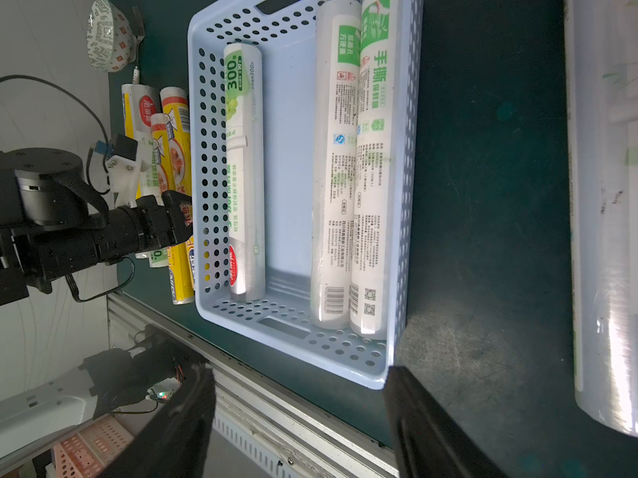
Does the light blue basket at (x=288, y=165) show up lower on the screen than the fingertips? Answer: No.
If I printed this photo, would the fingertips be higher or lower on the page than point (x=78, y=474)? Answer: Higher.
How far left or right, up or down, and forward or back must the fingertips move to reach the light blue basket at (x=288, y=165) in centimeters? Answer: 1.3 centimeters left, 0.5 centimeters up and 29.2 centimeters forward.
